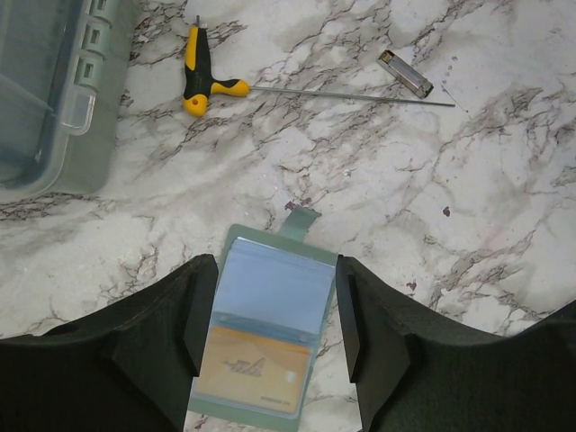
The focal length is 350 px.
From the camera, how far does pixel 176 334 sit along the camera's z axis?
0.320 ft

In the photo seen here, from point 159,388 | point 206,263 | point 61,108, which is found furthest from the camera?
point 61,108

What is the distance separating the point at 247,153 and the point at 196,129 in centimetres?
5.0

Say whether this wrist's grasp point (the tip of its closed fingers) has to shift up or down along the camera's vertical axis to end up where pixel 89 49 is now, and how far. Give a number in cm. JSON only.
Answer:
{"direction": "up", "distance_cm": 11.2}

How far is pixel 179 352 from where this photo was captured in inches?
3.95

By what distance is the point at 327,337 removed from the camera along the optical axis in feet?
1.037

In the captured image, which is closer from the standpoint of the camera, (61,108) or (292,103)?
(61,108)

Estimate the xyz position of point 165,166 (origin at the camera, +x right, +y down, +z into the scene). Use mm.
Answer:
(-109, -47, 305)

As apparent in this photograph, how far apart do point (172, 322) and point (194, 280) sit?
2.3cm

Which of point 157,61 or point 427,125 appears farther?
point 427,125

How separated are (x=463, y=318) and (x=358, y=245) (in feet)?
0.410

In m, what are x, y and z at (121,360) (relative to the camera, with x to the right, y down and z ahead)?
(-0.032, 0.026, 0.066)

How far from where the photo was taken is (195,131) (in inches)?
12.22

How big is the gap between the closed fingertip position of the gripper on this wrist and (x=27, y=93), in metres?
0.146

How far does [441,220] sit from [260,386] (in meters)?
0.224

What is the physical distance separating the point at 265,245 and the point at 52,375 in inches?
10.11

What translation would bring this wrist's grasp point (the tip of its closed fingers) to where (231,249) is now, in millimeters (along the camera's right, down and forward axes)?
(-43, 6, 149)

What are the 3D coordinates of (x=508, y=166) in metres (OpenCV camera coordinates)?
(0.219, -0.054, 0.352)

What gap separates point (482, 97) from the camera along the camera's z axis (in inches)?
13.90

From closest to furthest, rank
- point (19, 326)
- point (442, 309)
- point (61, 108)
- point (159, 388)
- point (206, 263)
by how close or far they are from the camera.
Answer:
point (159, 388)
point (206, 263)
point (61, 108)
point (19, 326)
point (442, 309)

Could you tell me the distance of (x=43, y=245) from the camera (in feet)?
0.942

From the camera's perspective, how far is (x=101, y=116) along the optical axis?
0.252m

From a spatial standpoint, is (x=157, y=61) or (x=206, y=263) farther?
(x=157, y=61)

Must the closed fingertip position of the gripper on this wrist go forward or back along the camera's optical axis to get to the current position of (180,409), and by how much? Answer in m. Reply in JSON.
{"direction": "back", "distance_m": 0.048}

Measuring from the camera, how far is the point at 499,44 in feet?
1.181

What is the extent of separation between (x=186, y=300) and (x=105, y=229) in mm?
226

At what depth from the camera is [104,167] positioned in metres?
0.283
